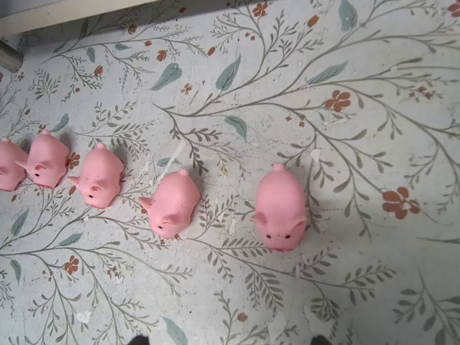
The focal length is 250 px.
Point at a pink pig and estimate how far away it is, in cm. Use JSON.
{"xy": [170, 207], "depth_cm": 17.2}
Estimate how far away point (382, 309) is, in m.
0.141
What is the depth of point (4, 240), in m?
0.257
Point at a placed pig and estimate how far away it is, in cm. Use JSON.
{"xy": [44, 165], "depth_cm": 22.6}
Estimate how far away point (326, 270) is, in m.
0.154
